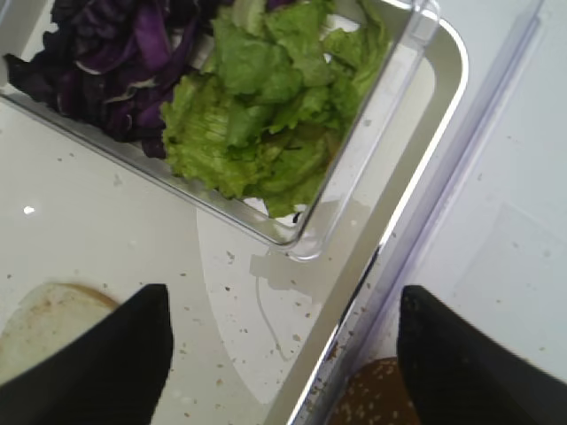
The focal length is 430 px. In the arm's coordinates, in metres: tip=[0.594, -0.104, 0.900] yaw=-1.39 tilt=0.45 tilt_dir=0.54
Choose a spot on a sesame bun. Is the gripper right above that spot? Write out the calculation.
Sesame bun: at (375, 398)
Where the gripper would land: (321, 267)
Offset right in the image ≈ 0.027 m
Offset up in the image ≈ -0.046 m
Image right, in the arm's axes = (cos(yaw), sin(yaw)) = (cos(-1.39), sin(-1.39)) = (0.180, -0.984)
Image up, in the arm's axes = (-sin(yaw), cos(yaw)) = (0.984, 0.180)
Move = offset right * image right + offset up * image up = 0.027 * (0.180, -0.984) + (-0.046) * (0.984, 0.180) = (-0.040, -0.035) m
New position = tip + move = (0.594, -0.104) + (-0.040, -0.035) = (0.554, -0.139) m
Distance to move = sqrt((-0.040)^2 + (-0.035)^2) = 0.053 m
Lined up (within 0.02 m)? 0.053 >= 0.02, so no
